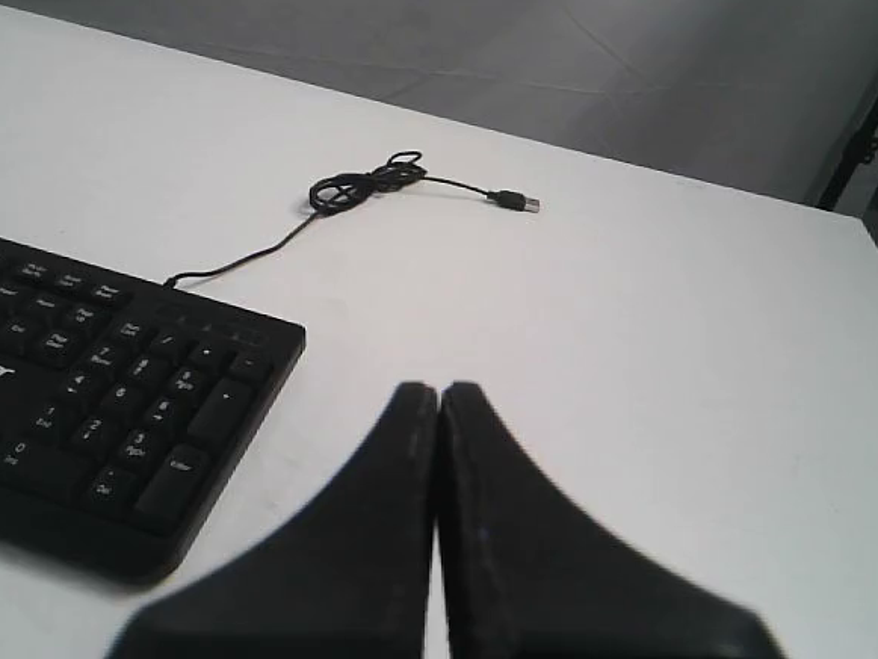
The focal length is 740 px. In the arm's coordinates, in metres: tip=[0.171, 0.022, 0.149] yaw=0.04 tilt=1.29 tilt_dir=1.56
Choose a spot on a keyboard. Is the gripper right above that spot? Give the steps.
Keyboard: at (83, 404)
Going straight down, the gripper lands: below the picture
Offset right in the picture ≈ -0.109 m
Offset up in the picture ≈ 0.124 m
Picture right, in the arm's axes = (cos(yaw), sin(yaw)) = (cos(0.04), sin(0.04)) = (0.999, 0.040)
Picture up, in the arm's axes = (-sin(yaw), cos(yaw)) = (-0.040, 0.999)
Move = offset right · picture right + offset up · picture up = -0.109 · (0.999, 0.040) + 0.124 · (-0.040, 0.999) = (-0.114, 0.120) m
New position = tip + move = (0.171, 0.022) + (-0.114, 0.120) = (0.057, 0.142) m
Length of the move = √((-0.114)² + 0.120²) = 0.166 m
Lined up (within 0.02 m)? 0.166 ≥ 0.02, so no
